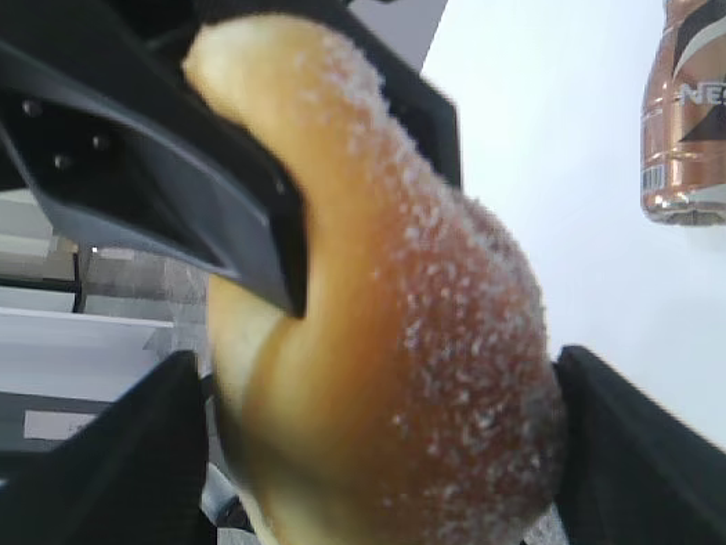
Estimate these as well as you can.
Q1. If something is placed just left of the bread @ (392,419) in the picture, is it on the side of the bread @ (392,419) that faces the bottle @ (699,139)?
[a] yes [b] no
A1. [b]

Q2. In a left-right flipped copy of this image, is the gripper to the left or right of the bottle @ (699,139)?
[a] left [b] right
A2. [b]

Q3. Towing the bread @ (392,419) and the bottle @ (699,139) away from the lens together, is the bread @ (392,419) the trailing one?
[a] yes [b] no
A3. [a]

